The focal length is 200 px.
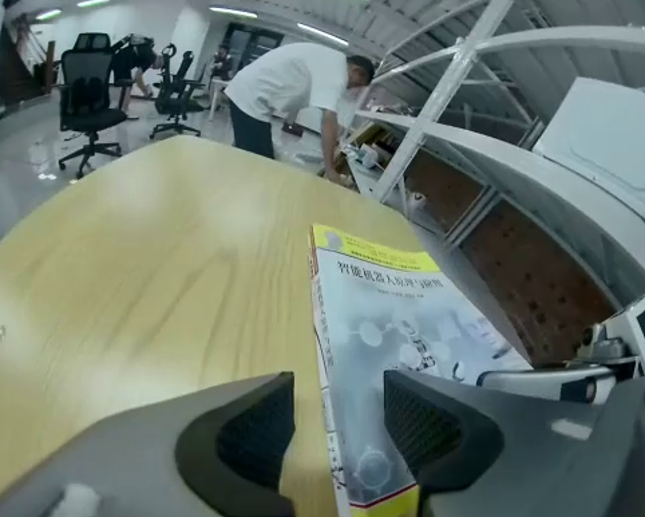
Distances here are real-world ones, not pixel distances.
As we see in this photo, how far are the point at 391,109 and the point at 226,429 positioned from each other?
5.587ft

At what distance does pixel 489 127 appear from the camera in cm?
99.1

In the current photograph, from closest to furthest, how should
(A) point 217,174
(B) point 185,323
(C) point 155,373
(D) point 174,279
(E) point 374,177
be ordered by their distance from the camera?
(C) point 155,373 → (B) point 185,323 → (D) point 174,279 → (A) point 217,174 → (E) point 374,177

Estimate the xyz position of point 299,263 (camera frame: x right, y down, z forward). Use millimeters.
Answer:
(-26, 5, 225)

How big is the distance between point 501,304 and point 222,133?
3.57 meters

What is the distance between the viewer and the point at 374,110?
5.072 feet

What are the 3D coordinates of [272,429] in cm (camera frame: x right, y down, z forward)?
(-2.2, 7.1, 6.7)

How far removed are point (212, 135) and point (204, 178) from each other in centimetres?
288.6

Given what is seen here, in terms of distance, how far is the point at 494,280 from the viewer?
0.81 meters

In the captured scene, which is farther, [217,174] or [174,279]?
[217,174]

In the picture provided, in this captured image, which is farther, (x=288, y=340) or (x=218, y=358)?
(x=288, y=340)

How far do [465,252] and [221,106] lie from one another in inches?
202.91

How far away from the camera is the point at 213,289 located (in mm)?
159

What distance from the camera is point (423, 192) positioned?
1.57 meters

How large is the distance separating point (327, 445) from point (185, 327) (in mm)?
127

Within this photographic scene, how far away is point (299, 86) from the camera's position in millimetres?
768

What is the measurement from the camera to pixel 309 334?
161 millimetres

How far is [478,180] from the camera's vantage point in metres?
0.96

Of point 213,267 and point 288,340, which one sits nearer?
point 288,340

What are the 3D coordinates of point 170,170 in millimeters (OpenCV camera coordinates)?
(-226, -133, 253)

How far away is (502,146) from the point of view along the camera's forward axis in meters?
0.33

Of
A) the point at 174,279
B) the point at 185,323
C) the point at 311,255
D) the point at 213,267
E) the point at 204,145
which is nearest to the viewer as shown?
the point at 185,323

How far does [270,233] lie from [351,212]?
20.9cm
